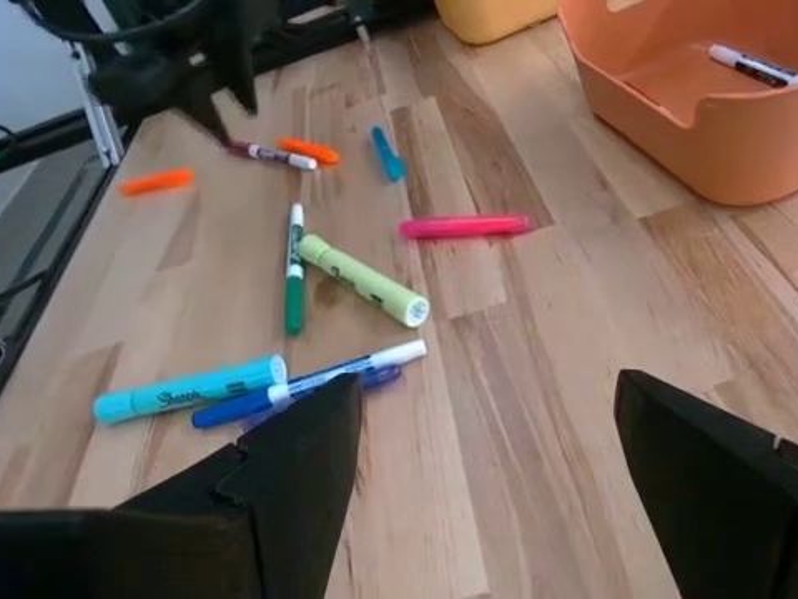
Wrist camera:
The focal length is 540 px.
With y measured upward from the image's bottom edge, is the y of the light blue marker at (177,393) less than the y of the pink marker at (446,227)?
yes
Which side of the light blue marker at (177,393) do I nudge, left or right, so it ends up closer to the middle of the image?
left
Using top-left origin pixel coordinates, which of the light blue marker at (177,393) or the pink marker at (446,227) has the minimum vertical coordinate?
the pink marker
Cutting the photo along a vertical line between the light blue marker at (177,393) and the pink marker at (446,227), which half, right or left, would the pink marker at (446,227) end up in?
right
